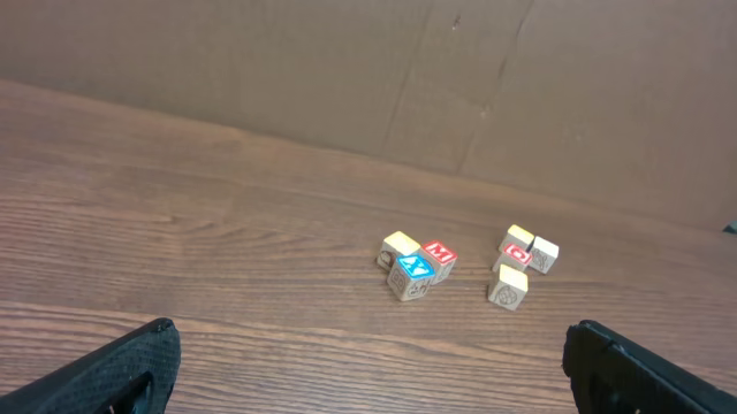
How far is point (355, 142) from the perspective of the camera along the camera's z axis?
24.44 inches

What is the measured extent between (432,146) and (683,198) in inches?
21.77

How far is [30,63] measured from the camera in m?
0.523

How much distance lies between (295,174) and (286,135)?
126mm

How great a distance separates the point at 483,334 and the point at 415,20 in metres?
0.433

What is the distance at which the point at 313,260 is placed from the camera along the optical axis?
368mm

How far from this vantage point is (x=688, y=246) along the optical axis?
26.90 inches

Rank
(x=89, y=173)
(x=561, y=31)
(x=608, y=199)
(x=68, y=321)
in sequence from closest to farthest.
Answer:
(x=68, y=321), (x=89, y=173), (x=561, y=31), (x=608, y=199)

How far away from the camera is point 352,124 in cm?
60.5

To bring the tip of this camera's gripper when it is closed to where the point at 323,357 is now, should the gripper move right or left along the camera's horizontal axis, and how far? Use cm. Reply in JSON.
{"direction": "left", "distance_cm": 3.5}

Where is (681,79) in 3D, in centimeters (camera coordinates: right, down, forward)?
(52.3, -21.6, 62.3)

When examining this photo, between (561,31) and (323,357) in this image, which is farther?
(561,31)

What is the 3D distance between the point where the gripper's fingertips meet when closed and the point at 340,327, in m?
0.223

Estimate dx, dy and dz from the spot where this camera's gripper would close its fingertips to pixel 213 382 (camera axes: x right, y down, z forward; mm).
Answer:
(-101, 79, 145)

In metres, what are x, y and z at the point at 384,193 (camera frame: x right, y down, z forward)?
(0.019, -0.020, 0.528)

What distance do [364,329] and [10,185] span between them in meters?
0.344

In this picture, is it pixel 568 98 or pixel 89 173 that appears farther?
pixel 568 98

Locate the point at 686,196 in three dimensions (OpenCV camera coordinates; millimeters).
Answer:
(646, -24, 755)

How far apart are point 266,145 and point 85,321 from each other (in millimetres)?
351

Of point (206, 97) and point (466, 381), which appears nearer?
point (466, 381)

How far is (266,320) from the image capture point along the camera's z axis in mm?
292

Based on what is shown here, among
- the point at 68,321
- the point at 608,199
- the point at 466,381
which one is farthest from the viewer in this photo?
the point at 608,199

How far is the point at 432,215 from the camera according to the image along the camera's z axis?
20.29 inches

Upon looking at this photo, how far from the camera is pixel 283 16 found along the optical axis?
0.517 m

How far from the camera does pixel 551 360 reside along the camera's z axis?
0.340 meters

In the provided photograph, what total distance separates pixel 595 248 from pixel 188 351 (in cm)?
56.3

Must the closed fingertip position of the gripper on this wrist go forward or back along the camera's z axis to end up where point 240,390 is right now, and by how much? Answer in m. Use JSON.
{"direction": "forward", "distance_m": 0.145}
